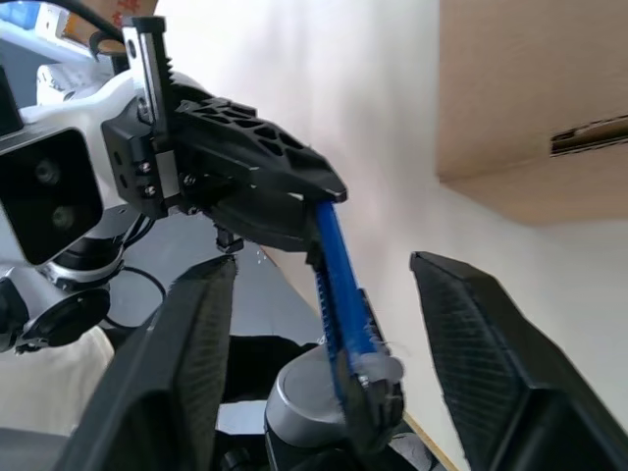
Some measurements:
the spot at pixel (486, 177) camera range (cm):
10.7
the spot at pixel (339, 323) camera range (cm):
9.7
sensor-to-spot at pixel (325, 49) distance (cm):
24.6
